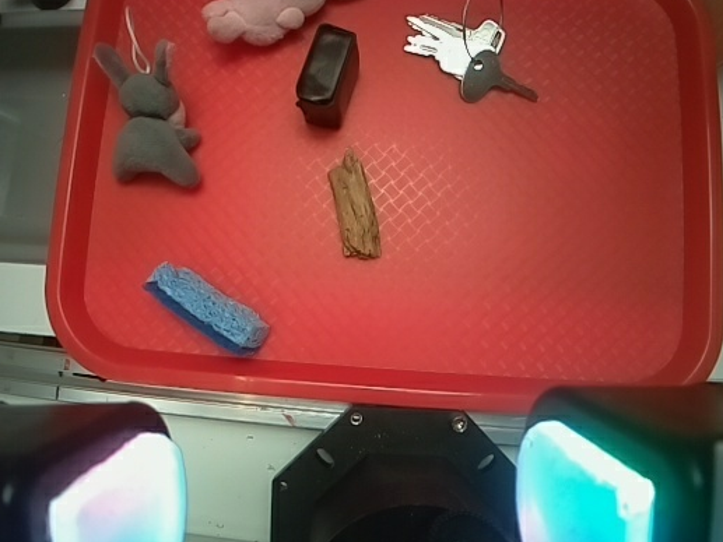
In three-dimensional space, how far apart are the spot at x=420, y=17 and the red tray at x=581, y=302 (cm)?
Around 23.9 cm
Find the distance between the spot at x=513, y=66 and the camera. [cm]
Around 33.8 cm
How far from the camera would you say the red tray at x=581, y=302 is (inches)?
Around 12.9 in
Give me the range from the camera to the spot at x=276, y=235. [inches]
Around 12.9 in
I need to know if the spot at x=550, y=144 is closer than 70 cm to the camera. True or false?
True
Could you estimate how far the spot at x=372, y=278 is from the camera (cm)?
Around 32.7 cm
